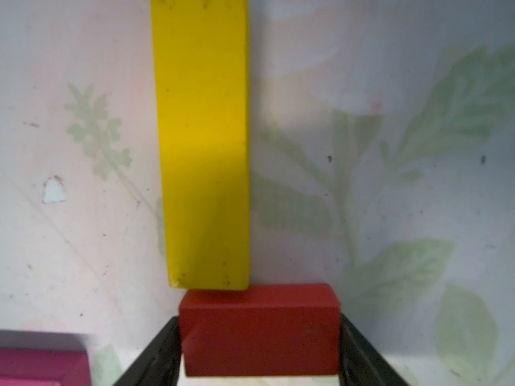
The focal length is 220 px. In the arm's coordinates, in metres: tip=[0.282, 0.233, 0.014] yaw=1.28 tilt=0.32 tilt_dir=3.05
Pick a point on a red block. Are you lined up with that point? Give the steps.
Red block: pixel (259, 337)
Where the gripper would land: (250, 321)
Offset right in the picture: about 0.005 m
Offset up in the picture: about 0.007 m (as if seen from straight overhead; perspective puts the point's pixel below the landing spot)
Picture right, in the arm's axes = (cos(yaw), sin(yaw)) = (cos(1.28), sin(1.28)) = (0.287, 0.958)
Picture up, in the arm's axes = (-sin(yaw), cos(yaw)) = (-0.958, 0.287)
Move = offset right * picture right + offset up * picture up = 0.005 * (0.287, 0.958) + 0.007 * (-0.958, 0.287) = (-0.005, 0.007) m
New position = tip + move = (0.282, 0.233) + (-0.005, 0.007) = (0.277, 0.240) m
Distance to move = sqrt((-0.005)^2 + 0.007^2) = 0.009 m
Lined up (within 0.02 m)? 0.009 < 0.02, so yes
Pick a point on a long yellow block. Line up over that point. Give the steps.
Long yellow block: pixel (202, 144)
Where the gripper would land: (250, 321)
Offset right in the picture: about -0.015 m
Offset up in the picture: about 0.071 m
Picture right, in the arm's axes = (cos(yaw), sin(yaw)) = (cos(1.28), sin(1.28)) = (0.287, 0.958)
Picture up, in the arm's axes = (-sin(yaw), cos(yaw)) = (-0.958, 0.287)
Move = offset right * picture right + offset up * picture up = -0.015 * (0.287, 0.958) + 0.071 * (-0.958, 0.287) = (-0.072, 0.006) m
New position = tip + move = (0.282, 0.233) + (-0.072, 0.006) = (0.210, 0.239) m
Distance to move = sqrt((-0.072)^2 + 0.006^2) = 0.072 m
Lined up to begin with (within 0.02 m)? 0.072 >= 0.02, so no
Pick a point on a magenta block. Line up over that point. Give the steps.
Magenta block: pixel (12, 363)
Where the gripper would land: (250, 321)
Offset right in the picture: about -0.107 m
Offset up in the picture: about -0.019 m
Picture right, in the arm's axes = (cos(yaw), sin(yaw)) = (cos(1.28), sin(1.28)) = (0.287, 0.958)
Picture up, in the arm's axes = (-sin(yaw), cos(yaw)) = (-0.958, 0.287)
Move = offset right * picture right + offset up * picture up = -0.107 * (0.287, 0.958) + (-0.019) * (-0.958, 0.287) = (-0.013, -0.108) m
New position = tip + move = (0.282, 0.233) + (-0.013, -0.108) = (0.269, 0.125) m
Distance to move = sqrt((-0.013)^2 + (-0.108)^2) = 0.109 m
Lined up to begin with (within 0.02 m)? 0.109 >= 0.02, so no
